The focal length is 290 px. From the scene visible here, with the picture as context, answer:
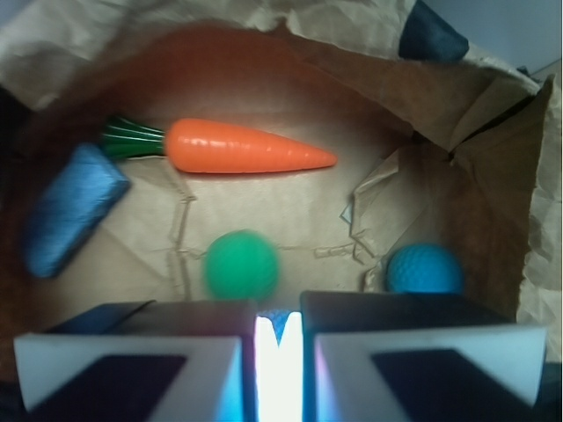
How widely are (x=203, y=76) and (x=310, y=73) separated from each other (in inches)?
2.18

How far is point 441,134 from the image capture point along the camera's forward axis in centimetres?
12.2

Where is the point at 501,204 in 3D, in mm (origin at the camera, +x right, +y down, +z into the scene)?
(92, -4, 107)

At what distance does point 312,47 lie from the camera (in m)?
0.108

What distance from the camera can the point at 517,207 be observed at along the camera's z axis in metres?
0.096

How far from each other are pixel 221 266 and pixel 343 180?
0.091 metres

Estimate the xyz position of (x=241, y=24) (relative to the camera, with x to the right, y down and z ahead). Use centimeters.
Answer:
(-0.9, -6.8, 10.0)

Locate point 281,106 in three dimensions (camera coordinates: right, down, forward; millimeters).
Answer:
(8, -63, 168)

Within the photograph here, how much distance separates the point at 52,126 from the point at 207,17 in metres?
0.104

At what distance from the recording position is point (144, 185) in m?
0.166

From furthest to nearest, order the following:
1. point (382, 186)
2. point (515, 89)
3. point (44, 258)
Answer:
point (382, 186) > point (44, 258) > point (515, 89)

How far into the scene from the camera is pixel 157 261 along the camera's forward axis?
166 millimetres

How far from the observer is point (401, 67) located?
0.092 m

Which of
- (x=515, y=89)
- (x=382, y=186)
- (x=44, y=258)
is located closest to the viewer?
(x=515, y=89)

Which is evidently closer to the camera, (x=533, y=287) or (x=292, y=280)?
(x=533, y=287)

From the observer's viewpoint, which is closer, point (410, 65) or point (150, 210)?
point (410, 65)

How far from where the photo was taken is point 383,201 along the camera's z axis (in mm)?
180

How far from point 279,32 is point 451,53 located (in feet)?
0.200

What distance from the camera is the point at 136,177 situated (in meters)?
0.166

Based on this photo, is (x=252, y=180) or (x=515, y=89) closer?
(x=515, y=89)

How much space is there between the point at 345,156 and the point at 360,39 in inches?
3.72

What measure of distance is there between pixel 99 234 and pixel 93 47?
4.20 inches

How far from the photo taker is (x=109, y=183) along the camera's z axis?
14.7cm
